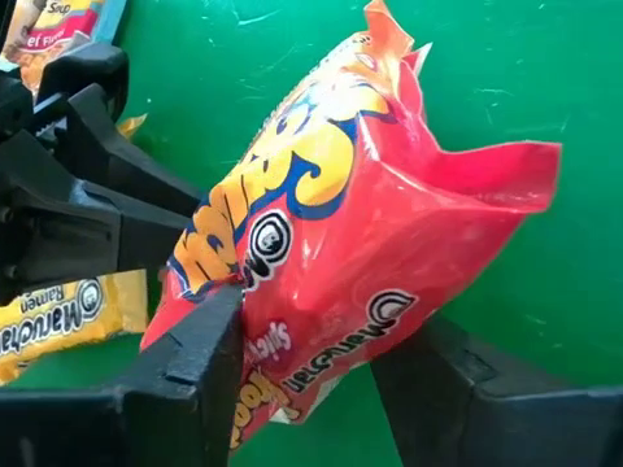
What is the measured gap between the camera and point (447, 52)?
153mm

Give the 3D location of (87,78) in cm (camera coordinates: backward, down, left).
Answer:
(-18.9, -7.3, 10.5)

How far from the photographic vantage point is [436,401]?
0.073 m

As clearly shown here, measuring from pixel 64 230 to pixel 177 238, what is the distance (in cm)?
3.9

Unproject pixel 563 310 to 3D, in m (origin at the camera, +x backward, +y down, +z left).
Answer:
(-0.120, 0.021, -0.068)

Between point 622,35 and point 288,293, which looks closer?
point 288,293

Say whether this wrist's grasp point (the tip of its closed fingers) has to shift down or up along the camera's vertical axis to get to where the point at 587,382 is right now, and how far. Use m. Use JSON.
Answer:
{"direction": "down", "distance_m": 0.020}

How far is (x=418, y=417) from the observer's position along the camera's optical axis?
0.262 ft

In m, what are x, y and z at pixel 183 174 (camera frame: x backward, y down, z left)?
(-0.222, -0.032, 0.068)

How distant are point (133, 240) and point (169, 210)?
0.018m

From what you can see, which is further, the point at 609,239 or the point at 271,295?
the point at 609,239

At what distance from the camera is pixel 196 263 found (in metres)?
0.108

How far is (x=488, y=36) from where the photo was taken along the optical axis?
14.5 centimetres

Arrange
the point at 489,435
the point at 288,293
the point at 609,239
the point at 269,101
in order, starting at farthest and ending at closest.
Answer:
1. the point at 269,101
2. the point at 609,239
3. the point at 288,293
4. the point at 489,435

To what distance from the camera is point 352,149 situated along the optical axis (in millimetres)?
74

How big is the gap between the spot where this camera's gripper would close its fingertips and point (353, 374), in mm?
52

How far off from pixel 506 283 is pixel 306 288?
3.06 inches

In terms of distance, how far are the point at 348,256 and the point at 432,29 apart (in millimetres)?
122

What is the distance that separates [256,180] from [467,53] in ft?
0.329

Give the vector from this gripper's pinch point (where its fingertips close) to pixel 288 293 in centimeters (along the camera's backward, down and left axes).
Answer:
(2.9, -0.7, 0.5)

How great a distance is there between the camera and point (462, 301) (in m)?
0.134

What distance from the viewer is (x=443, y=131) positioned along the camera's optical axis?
0.148 meters

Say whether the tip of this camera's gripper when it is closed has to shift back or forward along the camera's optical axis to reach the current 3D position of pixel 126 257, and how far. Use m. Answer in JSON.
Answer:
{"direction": "forward", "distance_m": 0.044}

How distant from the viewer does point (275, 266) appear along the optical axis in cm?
8.4

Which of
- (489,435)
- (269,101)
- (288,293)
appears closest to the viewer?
(489,435)

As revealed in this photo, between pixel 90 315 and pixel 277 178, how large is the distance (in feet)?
0.513

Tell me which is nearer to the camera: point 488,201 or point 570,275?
point 488,201
